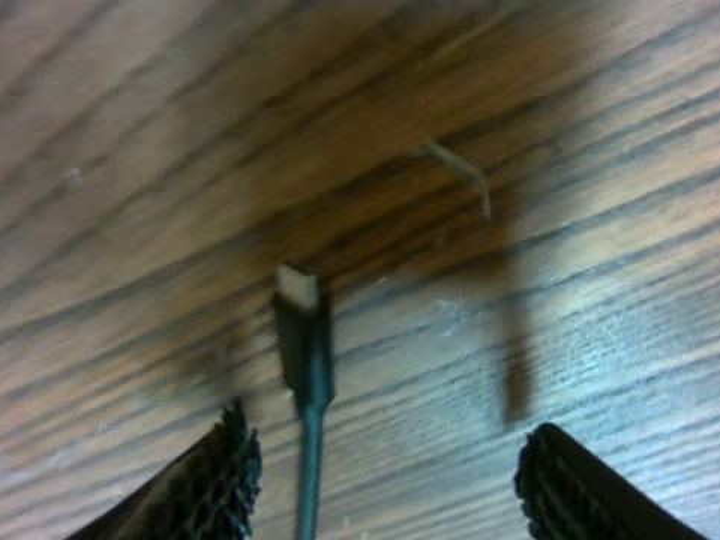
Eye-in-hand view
When pixel (567, 140) and pixel (83, 314) are compared by camera distance, the farther is pixel (83, 314).
The distance from the camera to pixel (119, 230) comes out to 0.090m.
The picture puts pixel (699, 303) at a depth of 0.085m.
The Euclidean distance from pixel (249, 240) to pixel (567, 140) measures 0.056m.
distance from pixel (531, 141) to pixel (83, 314) is roughly 0.089m
The picture puts pixel (335, 300) at a depth of 0.092m.
